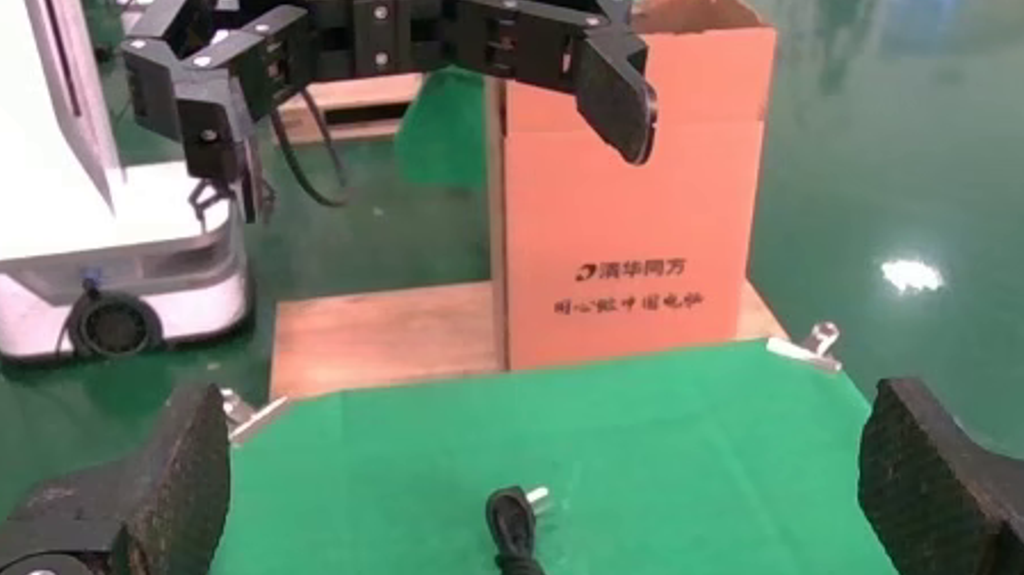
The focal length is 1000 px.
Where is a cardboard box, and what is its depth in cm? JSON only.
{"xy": [626, 236], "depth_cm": 158.9}
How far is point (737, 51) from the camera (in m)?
1.455
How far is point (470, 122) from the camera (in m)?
2.118
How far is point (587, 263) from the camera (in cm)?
160.2
